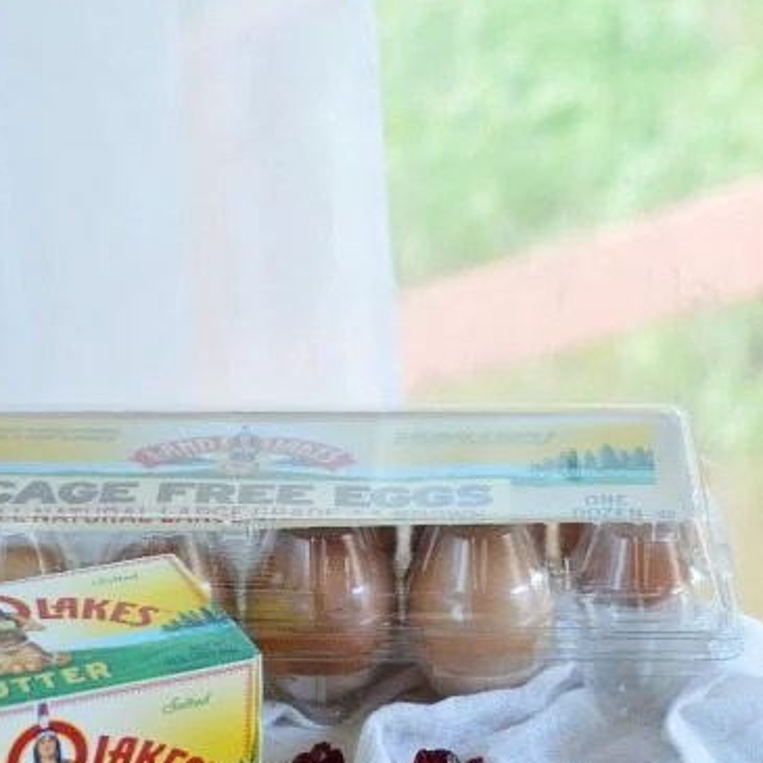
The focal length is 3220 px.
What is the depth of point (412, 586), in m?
0.970
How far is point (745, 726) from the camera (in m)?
0.948
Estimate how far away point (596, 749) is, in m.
0.951
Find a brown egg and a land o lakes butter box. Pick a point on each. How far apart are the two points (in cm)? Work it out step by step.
Brown egg: at (477, 607), depth ≈ 96.1 cm
Land o lakes butter box: at (11, 736), depth ≈ 85.3 cm
Difference in the image plane ≈ 13.3 cm
Depth difference = 96.1 - 85.3 = 10.8 cm
Distance = √(difference in the image plane² + depth difference²) = √(13.3² + 10.8²) = 17.1 cm
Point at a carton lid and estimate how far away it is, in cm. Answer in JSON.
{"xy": [245, 465], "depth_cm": 99.7}
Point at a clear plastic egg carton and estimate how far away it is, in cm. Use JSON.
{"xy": [295, 534], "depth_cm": 96.8}
